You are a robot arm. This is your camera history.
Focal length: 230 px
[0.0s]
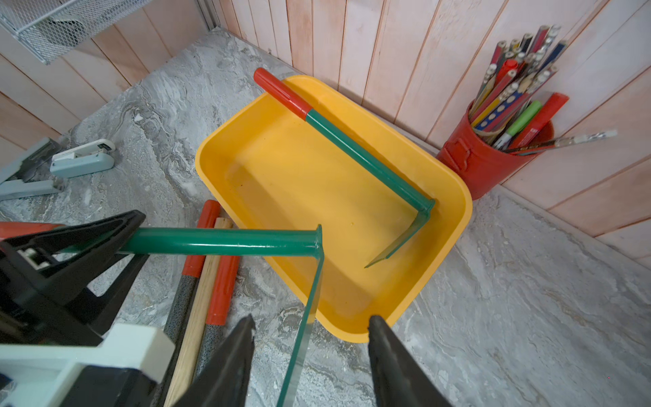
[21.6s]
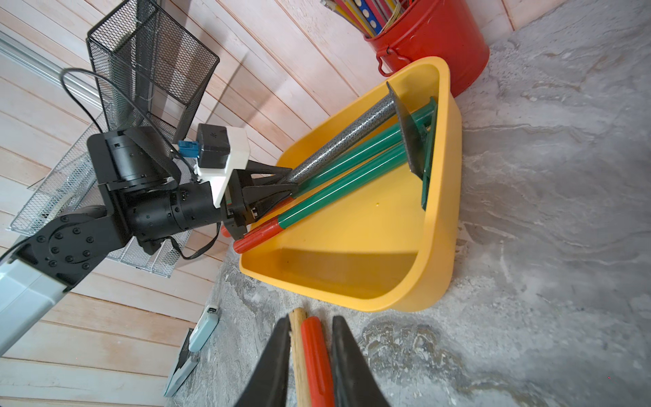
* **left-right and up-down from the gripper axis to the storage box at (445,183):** Right 9.9 cm, then up 2.2 cm
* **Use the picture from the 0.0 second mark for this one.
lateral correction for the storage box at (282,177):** Left
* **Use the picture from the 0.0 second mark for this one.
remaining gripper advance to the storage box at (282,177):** 32.0 cm
